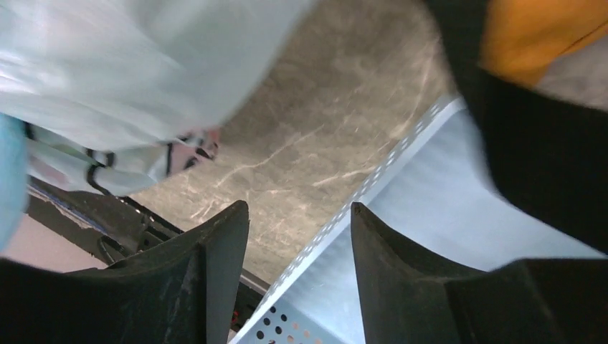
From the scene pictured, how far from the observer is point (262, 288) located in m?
0.35

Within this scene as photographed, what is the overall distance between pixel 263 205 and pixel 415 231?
14.5 cm

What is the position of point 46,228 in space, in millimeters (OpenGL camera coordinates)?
(-352, -77, -412)

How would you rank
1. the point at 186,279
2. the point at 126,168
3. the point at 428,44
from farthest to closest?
1. the point at 428,44
2. the point at 126,168
3. the point at 186,279

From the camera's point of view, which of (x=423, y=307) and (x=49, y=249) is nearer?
(x=423, y=307)

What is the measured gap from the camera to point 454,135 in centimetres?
23.5

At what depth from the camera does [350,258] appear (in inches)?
12.00

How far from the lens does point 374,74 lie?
23.7 cm

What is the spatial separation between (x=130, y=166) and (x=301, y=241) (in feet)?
0.59

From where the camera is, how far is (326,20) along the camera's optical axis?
23.1cm

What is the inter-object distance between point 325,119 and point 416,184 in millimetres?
93

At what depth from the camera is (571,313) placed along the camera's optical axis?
0.03 meters

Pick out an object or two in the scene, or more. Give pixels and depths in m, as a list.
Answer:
- blue perforated basket (430, 237): 0.274 m

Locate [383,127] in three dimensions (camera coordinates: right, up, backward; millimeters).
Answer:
(59, 34, -250)

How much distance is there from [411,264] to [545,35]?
0.547ft

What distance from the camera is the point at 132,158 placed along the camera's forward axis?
0.586 feet

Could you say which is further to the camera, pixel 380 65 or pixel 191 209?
pixel 191 209

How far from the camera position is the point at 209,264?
0.09m
